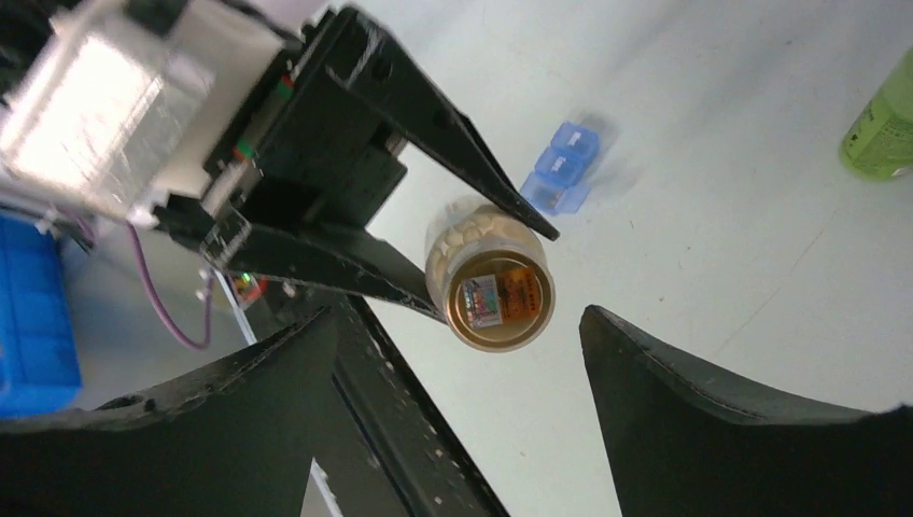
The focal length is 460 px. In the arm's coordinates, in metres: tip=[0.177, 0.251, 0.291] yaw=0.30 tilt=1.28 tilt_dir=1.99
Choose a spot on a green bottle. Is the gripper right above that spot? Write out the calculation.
Green bottle: at (876, 150)
Where the gripper would land: (470, 320)
Error right in the image ≈ 0.225 m
Error up in the image ≈ 0.151 m
Image right, in the arm's axes = (cos(yaw), sin(yaw)) = (cos(0.30), sin(0.30)) = (0.955, 0.296)
Image up, in the arm's axes = (-sin(yaw), cos(yaw)) = (-0.296, 0.955)
Move = error right × image right + error up × image up = 0.225 × (0.955, 0.296) + 0.151 × (-0.296, 0.955) = (0.170, 0.211) m
New position = tip + move = (0.177, 0.251) + (0.170, 0.211) = (0.347, 0.462) m
Length of the move = √(0.170² + 0.211²) = 0.271 m
Lined up (within 0.02 m)? 0.271 ≥ 0.02, so no
